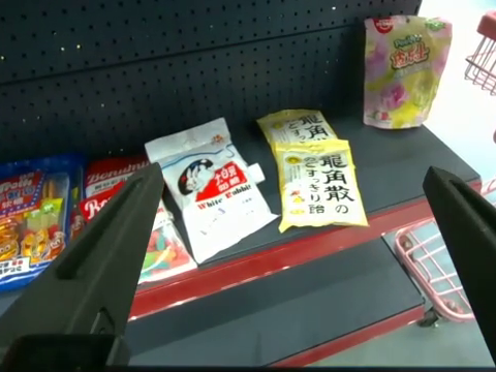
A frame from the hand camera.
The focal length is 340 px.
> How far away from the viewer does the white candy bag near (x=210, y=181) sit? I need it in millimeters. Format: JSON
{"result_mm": 523}
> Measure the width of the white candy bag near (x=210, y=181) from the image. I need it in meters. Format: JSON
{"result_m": 0.123}
